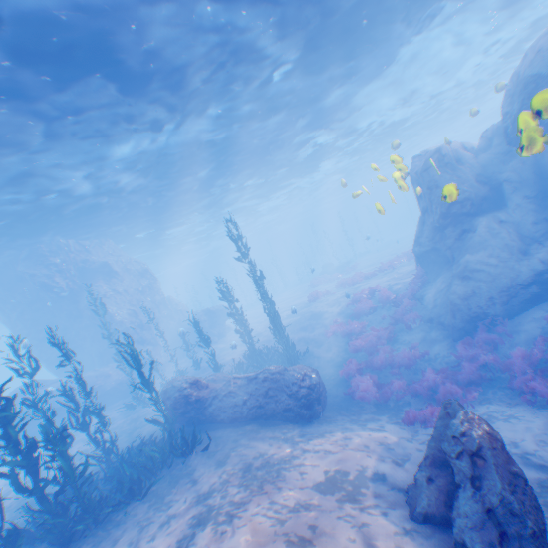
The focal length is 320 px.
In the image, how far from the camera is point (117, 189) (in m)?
20.8

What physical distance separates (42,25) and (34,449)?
1117cm

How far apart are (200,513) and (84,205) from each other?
20.1 metres

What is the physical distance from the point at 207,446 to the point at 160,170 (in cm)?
1686

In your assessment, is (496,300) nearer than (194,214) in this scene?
Yes

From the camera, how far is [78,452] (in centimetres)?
1516

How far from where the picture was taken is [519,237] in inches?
501

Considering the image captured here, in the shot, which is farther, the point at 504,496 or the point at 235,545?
the point at 235,545

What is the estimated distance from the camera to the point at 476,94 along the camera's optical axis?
34906mm

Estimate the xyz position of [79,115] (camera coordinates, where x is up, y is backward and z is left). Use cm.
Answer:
(612, -1292, 750)

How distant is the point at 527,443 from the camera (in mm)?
7126

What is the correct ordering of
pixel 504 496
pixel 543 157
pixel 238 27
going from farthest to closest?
pixel 543 157, pixel 238 27, pixel 504 496

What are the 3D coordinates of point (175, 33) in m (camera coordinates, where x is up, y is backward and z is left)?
(7.96, -11.03, 3.22)

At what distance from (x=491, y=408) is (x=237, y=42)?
15.6m

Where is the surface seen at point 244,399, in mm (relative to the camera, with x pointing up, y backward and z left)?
(-4623, -11622, 1055)

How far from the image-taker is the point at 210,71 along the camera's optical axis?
44.5 feet

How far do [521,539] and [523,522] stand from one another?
22 centimetres

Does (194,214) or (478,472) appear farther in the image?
(194,214)

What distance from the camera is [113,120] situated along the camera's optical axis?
1403 cm

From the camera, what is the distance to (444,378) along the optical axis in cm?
1160

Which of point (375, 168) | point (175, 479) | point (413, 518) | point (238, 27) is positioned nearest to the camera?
point (413, 518)

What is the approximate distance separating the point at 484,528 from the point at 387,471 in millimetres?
2795

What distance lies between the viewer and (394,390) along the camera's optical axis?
1198 cm
